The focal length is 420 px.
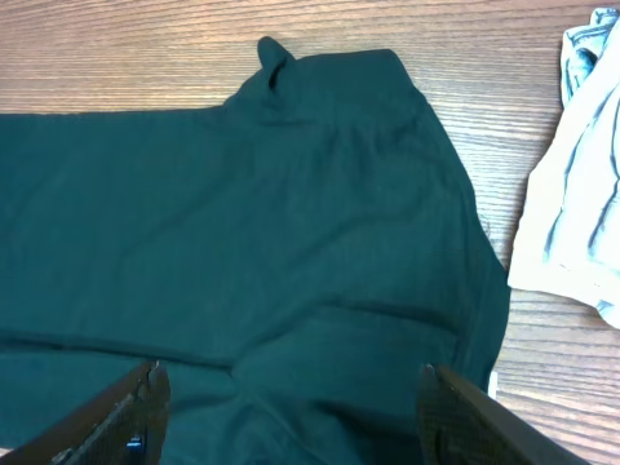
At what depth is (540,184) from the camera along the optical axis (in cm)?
32.5

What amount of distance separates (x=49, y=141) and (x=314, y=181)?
296 millimetres

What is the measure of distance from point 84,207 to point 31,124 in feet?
0.403

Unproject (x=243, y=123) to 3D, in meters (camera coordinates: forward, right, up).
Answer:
(0.405, -0.065, 0.106)

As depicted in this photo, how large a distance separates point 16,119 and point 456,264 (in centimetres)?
48.4

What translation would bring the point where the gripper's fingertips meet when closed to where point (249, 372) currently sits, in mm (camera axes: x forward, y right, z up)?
(263, -47, -86)

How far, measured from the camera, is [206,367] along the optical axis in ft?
1.190

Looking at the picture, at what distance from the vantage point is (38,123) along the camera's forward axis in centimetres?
44.5

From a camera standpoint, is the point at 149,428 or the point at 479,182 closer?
the point at 149,428

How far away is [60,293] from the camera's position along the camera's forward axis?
408 mm

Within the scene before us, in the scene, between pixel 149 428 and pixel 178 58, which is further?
pixel 178 58

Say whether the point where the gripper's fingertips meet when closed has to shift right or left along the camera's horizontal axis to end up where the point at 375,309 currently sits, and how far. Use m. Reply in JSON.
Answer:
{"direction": "right", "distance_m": 0.059}

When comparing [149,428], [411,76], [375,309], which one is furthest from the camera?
[411,76]

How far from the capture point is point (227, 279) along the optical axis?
374 millimetres

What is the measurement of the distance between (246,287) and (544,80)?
0.316 meters

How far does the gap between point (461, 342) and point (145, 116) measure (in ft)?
1.208

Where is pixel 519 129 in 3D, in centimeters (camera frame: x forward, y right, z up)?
(36.6, 18.0, 8.8)

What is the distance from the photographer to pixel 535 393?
13.33 inches

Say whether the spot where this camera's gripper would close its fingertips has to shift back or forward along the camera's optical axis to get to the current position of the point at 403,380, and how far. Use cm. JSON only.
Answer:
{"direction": "forward", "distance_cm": 24.5}

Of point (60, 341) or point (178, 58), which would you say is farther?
point (178, 58)

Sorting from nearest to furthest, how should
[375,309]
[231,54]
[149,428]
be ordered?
[149,428]
[375,309]
[231,54]

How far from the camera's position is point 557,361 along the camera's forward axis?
0.339 meters

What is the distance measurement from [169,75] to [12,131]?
0.638 feet

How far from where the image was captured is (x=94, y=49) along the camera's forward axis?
0.446 metres

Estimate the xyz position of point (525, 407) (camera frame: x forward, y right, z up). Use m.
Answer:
(0.338, 0.170, -0.139)

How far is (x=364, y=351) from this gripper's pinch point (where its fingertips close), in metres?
0.265

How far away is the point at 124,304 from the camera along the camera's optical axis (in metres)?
0.390
